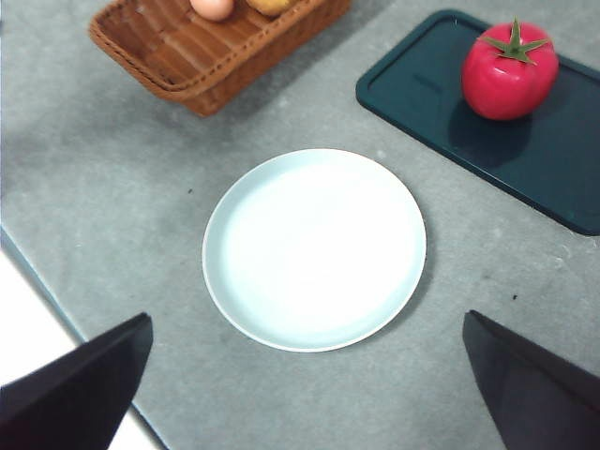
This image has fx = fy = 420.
When sorting by increasing size, is it an error if the plate at [313, 246] comes earlier than the tomato at [511, 63]? yes
If an opening were sized for the plate at [313, 246] but the tomato at [511, 63] needed to pass through, would it be too narrow or too wide? too wide
